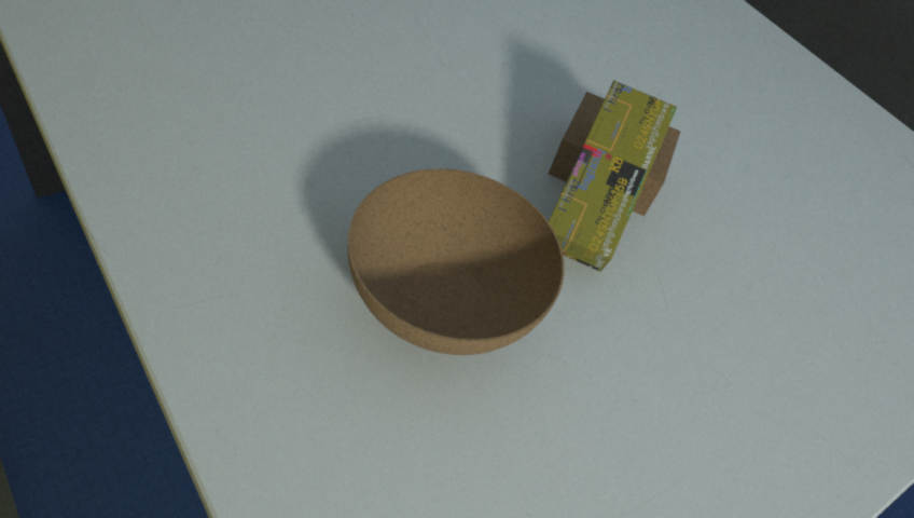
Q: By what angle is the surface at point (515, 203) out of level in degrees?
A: 84
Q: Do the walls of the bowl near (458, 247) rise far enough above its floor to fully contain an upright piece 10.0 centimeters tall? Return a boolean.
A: false
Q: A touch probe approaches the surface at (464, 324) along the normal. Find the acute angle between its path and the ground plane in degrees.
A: 89
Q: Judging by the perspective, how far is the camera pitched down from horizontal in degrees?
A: 50
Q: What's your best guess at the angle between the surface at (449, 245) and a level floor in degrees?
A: 36
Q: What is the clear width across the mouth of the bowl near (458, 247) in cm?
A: 12.4
